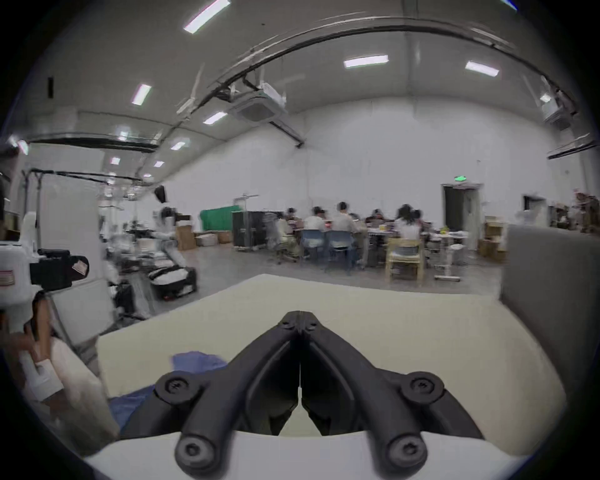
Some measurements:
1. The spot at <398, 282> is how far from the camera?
~254.4 centimetres
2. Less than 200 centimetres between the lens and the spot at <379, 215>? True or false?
false
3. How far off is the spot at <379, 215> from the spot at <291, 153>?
~437.8 centimetres
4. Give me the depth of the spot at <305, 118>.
~612.6 centimetres
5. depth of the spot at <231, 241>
~793.6 centimetres
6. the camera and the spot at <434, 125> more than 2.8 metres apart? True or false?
true
